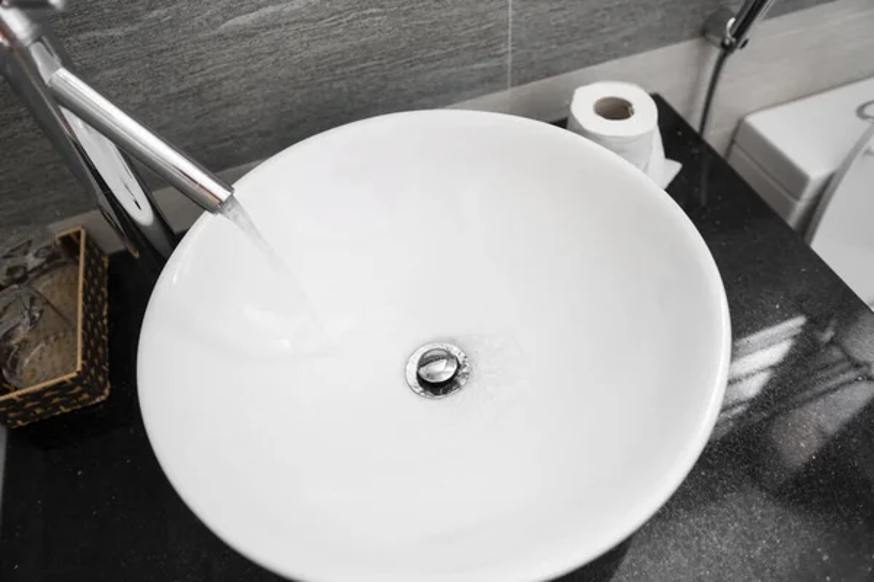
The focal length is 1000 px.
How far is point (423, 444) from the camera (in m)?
0.86
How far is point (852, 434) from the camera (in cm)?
85.9
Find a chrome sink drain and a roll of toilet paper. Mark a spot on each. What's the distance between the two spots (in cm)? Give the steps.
Chrome sink drain: at (437, 370), depth ≈ 89.6 cm
Roll of toilet paper: at (622, 125), depth ≈ 94.4 cm
Offset in the image plane ≈ 28.6 cm
Depth offset = 94.4 - 89.6 = 4.8 cm
Straight-line distance = √(offset in the image plane² + depth offset²) = √(28.6² + 4.8²) = 29.0 cm
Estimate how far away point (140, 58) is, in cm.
90.0
